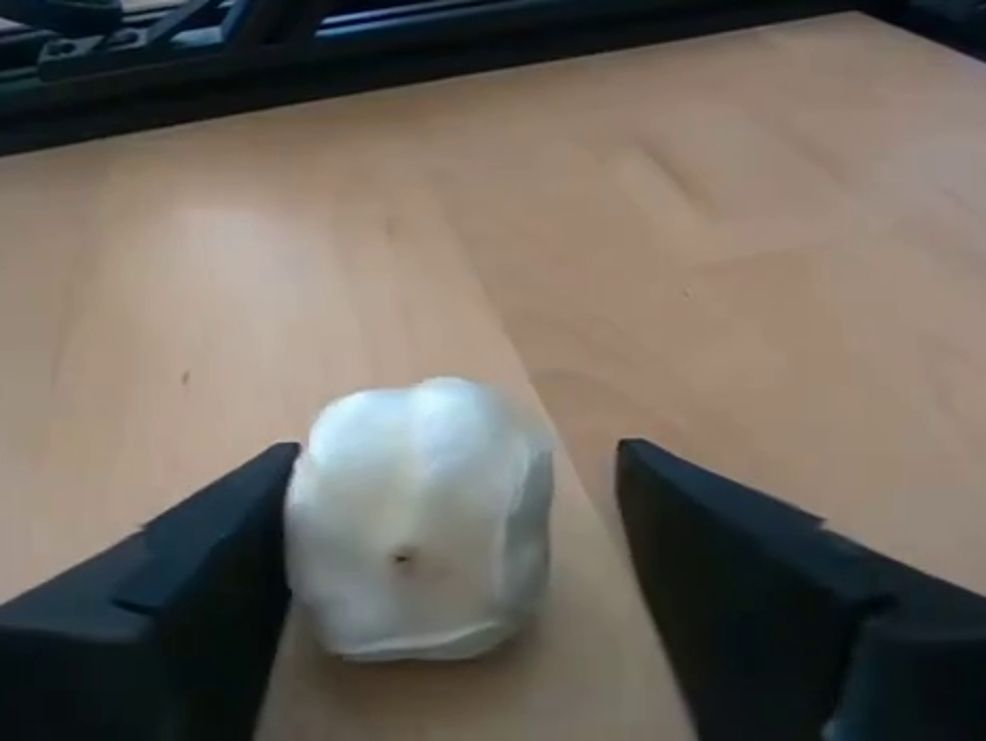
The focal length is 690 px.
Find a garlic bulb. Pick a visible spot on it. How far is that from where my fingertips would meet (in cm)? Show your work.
Where the fingertips would meet: pixel (462, 487), depth ≈ 11.0 cm
Garlic bulb: pixel (420, 496), depth ≈ 8.0 cm
Ahead = object depth - fingertip depth = 8.0 - 11.0 = -3.0 cm
Right of the fingertips ≈ -0.8 cm
Down from the fingertips ≈ -0.4 cm
Distance = √(ahead² + right² + down²) = √((-3.0)² + (-0.8)² + (-0.4)²) = 3.1 cm
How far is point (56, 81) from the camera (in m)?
0.21
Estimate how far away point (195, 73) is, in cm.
22.0
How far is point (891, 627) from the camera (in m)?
0.06
